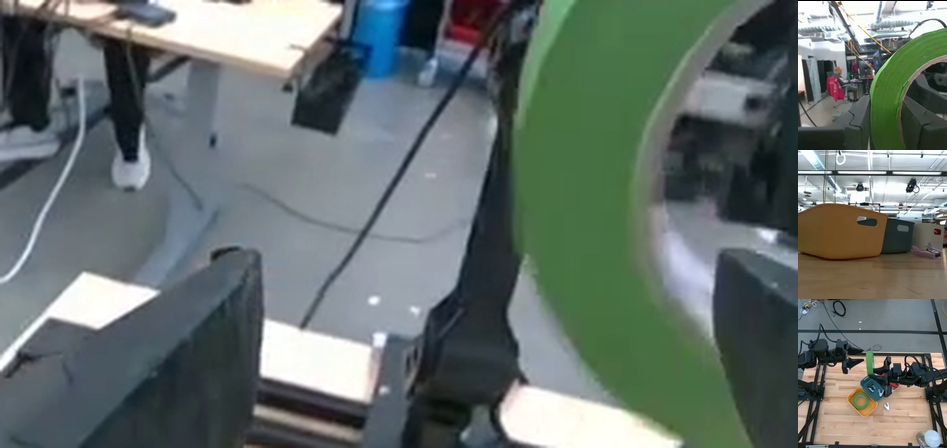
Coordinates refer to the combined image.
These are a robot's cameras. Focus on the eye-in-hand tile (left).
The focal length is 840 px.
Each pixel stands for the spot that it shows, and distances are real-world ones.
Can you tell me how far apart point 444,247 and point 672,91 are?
2922 mm

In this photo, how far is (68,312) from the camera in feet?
2.860

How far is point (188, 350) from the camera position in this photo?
0.080m

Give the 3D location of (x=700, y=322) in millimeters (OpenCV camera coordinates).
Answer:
(52, 17, 144)

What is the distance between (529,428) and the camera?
0.867 meters

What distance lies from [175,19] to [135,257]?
803 millimetres

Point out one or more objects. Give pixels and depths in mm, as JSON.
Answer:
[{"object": "roll", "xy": [622, 167], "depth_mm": 127}]

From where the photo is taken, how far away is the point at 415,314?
2.602 metres

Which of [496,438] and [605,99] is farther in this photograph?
[496,438]

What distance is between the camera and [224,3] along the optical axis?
7.722 feet

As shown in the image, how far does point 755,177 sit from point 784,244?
17 mm

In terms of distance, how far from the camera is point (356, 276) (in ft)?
8.965

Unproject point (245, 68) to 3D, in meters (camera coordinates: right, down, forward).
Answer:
(-0.369, -0.376, 2.005)

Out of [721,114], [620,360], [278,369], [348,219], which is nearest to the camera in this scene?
[620,360]

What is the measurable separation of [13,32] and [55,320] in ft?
6.758

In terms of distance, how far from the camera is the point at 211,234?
277.9 cm

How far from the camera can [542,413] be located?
0.895 meters

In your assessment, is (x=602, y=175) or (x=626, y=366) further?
(x=626, y=366)
